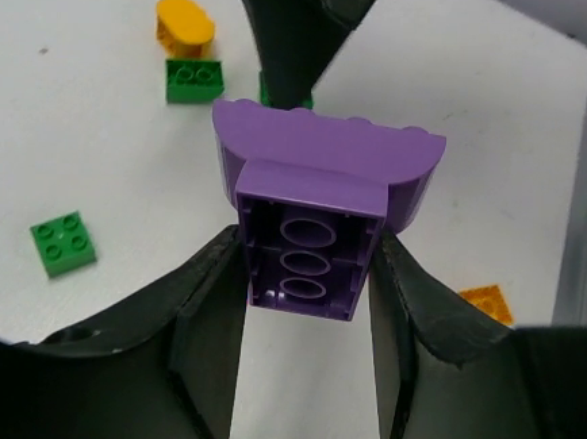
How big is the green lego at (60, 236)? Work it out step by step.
Physical size ~ 3.5 cm
Opposite edges: (54, 219), (73, 268)
Size in the image = sqrt((73 - 54)**2 + (268 - 219)**2) = 53 px
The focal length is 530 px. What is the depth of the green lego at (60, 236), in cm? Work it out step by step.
Distance from the camera = focal length * physical size / size in the image = 530 * 3.5 / 53 = 35.0 cm
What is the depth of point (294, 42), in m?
0.253
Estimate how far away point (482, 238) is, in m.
0.460
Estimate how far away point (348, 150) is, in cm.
13.4
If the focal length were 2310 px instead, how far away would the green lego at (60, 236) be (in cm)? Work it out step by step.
Distance from the camera = focal length * physical size / size in the image = 2310 * 3.5 / 53 = 152.5 cm
